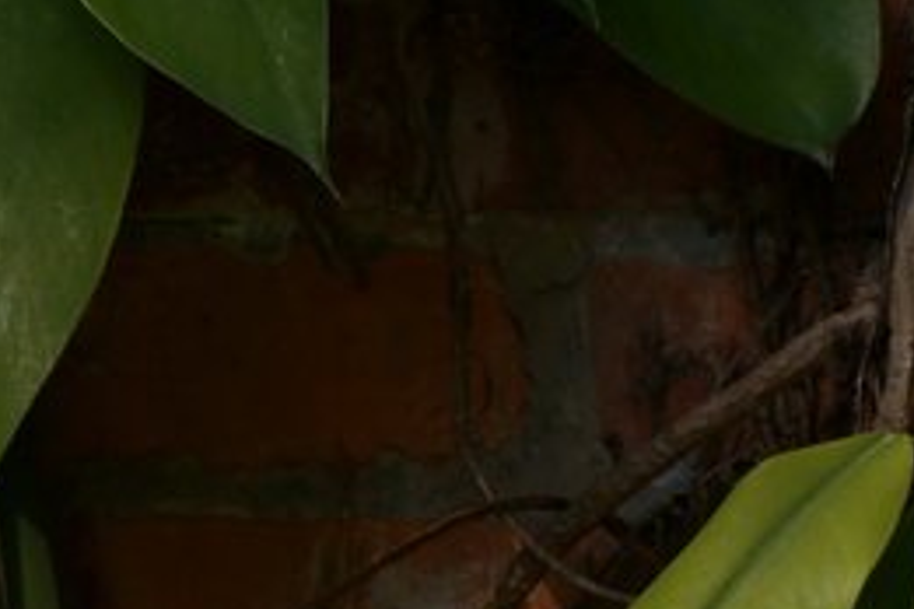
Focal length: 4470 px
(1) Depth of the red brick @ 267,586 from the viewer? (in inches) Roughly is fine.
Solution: 45
